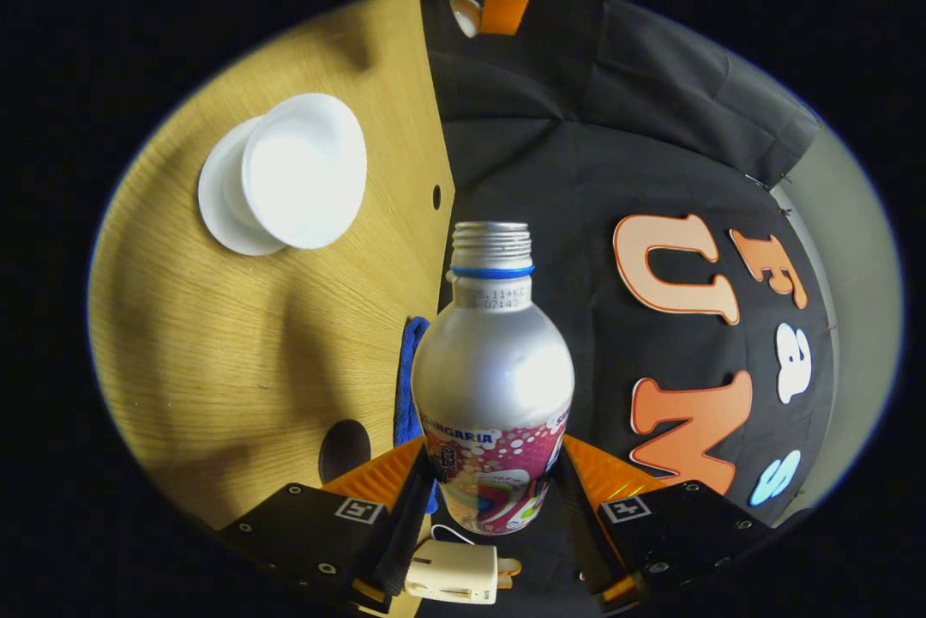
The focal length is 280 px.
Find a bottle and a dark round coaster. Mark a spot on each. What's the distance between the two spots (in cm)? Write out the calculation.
Bottle: pixel (493, 374), depth: about 8.1 cm
Dark round coaster: pixel (345, 449), depth: about 20.0 cm
Offset in the image plane: about 17.8 cm
Depth offset = 20.0 - 8.1 = 11.9 cm
Straight-line distance = sqrt(offset in the image plane^2 + depth offset^2) = sqrt(17.8^2 + 11.9^2) = 21.4 cm
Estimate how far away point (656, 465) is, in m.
0.348
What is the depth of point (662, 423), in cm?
37.4
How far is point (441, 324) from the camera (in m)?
0.093
